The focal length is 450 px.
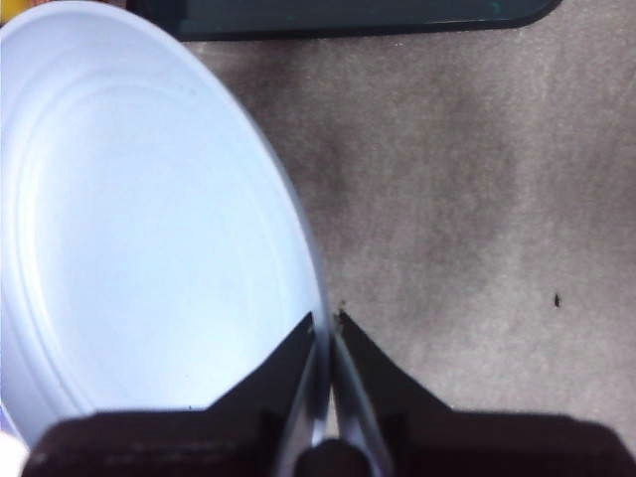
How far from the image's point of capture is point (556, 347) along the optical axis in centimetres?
20.1

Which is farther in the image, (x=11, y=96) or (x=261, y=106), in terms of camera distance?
(x=261, y=106)

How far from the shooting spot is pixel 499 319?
211 millimetres

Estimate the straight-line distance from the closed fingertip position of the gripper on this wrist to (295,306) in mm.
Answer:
26

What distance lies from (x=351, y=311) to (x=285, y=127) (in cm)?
11.2

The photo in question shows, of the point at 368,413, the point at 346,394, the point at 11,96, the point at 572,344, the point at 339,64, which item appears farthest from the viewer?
the point at 339,64

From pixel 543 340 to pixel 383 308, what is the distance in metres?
0.075

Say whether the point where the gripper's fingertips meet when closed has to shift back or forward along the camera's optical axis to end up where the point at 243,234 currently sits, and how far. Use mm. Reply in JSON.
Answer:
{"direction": "forward", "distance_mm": 29}

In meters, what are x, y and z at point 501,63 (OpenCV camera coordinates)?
(0.084, -0.083, 0.215)

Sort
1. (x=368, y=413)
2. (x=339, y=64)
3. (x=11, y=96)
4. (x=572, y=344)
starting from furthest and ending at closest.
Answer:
(x=339, y=64) → (x=572, y=344) → (x=11, y=96) → (x=368, y=413)

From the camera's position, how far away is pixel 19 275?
209 mm

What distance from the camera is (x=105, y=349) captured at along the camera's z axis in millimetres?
201

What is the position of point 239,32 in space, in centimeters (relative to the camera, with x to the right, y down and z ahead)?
(-5.2, -12.3, 27.0)

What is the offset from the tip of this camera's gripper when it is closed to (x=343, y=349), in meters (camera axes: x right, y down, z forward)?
(0.003, -0.003, -0.018)

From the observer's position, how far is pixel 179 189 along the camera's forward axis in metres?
0.162

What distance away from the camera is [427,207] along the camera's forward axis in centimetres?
22.7

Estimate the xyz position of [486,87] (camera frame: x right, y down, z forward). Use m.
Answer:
(0.078, -0.072, 0.218)

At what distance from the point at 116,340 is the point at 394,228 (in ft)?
0.463

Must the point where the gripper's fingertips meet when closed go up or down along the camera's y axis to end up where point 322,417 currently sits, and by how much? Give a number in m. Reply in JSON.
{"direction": "down", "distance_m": 0.018}

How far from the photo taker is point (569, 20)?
20.4 cm

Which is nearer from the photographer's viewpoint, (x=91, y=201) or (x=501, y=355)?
(x=91, y=201)

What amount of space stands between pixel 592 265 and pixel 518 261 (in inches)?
1.18

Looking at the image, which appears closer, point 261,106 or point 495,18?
point 495,18

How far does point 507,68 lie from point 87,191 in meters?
0.196

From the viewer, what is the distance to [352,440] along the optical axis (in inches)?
3.85

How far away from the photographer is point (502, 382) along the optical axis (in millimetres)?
209

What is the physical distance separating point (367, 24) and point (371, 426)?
0.215m
